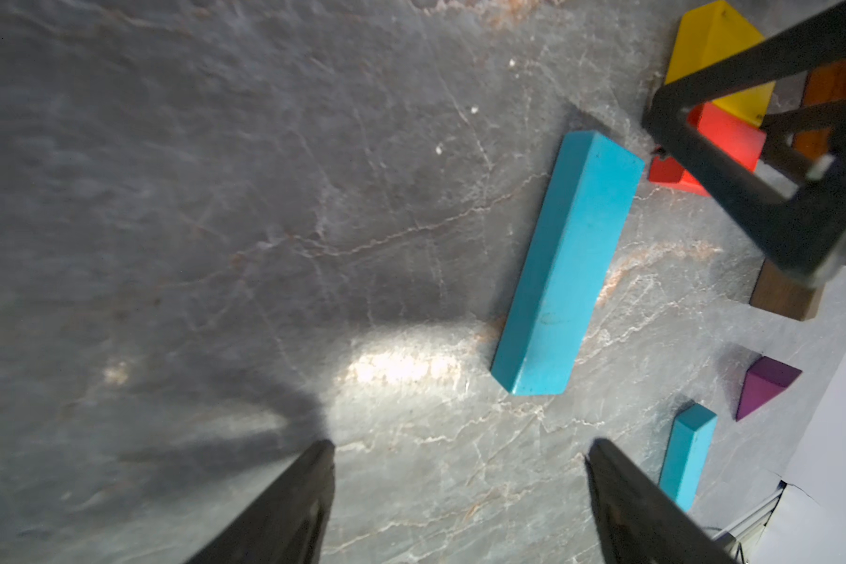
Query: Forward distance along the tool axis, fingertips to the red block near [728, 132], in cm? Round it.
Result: 8 centimeters
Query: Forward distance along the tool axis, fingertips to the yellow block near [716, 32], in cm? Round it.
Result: 8 centimeters
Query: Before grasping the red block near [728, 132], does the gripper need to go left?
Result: no
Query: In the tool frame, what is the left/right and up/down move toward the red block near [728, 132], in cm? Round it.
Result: 11 centimeters right, 8 centimeters up
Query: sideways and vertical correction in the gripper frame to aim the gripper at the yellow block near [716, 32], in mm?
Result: 94 millimeters right, 111 millimeters up
